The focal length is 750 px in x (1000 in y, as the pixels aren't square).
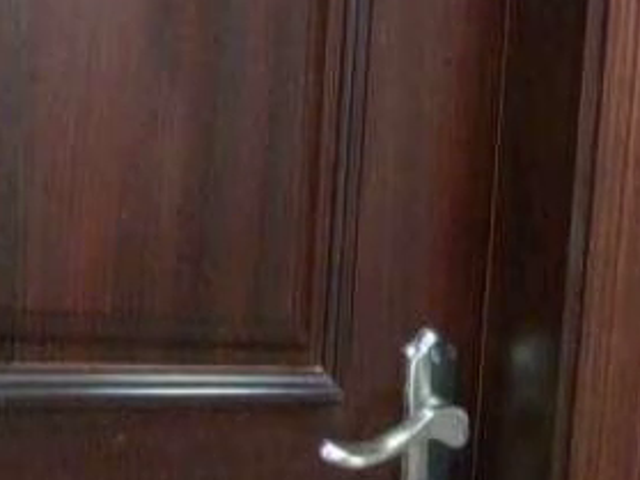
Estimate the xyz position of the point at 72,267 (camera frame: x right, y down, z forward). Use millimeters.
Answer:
(-160, 14, 493)

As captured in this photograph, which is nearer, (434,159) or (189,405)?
(189,405)

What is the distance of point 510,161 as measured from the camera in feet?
1.861

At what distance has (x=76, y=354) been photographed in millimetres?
496

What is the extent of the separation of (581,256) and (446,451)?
155mm

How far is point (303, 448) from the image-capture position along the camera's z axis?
54.8cm

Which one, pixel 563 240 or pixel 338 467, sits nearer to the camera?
pixel 563 240

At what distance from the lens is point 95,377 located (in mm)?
499

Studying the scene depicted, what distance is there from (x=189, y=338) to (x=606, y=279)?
0.288 metres

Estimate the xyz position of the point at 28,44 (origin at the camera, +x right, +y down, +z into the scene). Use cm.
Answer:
(-17.9, -8.9, 48.0)

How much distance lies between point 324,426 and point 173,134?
19.1 centimetres

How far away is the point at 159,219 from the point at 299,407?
0.143 m

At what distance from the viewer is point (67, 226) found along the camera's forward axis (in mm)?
491

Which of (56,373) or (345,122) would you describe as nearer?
(56,373)

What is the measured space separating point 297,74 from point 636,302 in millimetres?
264

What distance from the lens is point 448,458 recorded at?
571 millimetres

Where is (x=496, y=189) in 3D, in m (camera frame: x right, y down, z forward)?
(0.139, -0.029, 0.580)

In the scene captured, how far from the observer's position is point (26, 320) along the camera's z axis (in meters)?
0.485

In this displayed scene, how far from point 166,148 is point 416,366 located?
0.220 metres

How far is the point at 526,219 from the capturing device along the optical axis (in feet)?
1.800

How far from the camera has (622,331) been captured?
19.69 inches
